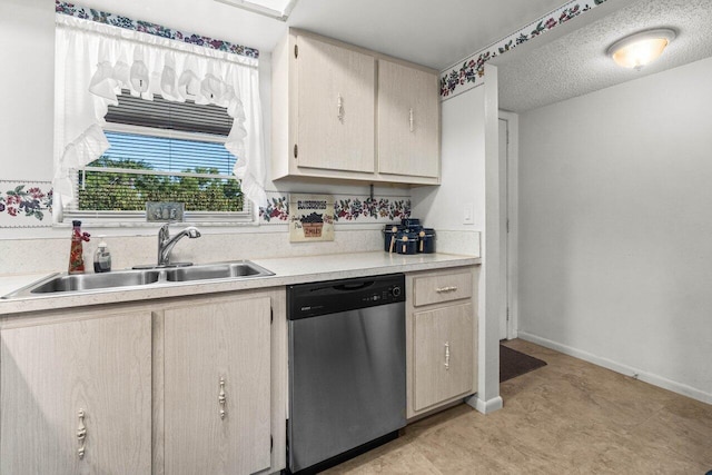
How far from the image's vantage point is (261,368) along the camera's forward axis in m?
1.40

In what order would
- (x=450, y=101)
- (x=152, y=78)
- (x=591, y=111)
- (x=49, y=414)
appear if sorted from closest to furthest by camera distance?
(x=49, y=414), (x=152, y=78), (x=450, y=101), (x=591, y=111)

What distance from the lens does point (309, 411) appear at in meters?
1.48

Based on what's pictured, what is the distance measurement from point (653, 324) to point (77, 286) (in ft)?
11.7

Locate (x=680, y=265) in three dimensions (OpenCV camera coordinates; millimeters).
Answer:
(2219, 190, 2283)

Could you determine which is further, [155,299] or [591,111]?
[591,111]

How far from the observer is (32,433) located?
1.06 metres

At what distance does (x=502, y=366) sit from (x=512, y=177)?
1771mm

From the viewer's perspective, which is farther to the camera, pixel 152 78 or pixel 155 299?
pixel 152 78

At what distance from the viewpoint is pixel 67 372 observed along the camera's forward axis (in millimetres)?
1093

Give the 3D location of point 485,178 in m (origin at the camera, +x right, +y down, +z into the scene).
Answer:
(0.79, -0.36, 2.03)

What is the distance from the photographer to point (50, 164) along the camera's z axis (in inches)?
62.6

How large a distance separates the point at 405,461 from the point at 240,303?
1.12m

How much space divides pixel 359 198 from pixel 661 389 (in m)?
2.49

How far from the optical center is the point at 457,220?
2236 mm

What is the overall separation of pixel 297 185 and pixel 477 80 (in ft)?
4.29

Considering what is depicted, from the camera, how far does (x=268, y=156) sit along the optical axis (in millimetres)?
2096

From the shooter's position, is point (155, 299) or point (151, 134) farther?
point (151, 134)

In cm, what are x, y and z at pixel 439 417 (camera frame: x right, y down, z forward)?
(50, 108, 200)

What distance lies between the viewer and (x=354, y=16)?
172 centimetres

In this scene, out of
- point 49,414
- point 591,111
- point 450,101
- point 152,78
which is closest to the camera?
point 49,414

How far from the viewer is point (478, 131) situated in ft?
6.77

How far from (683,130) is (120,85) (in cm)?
345
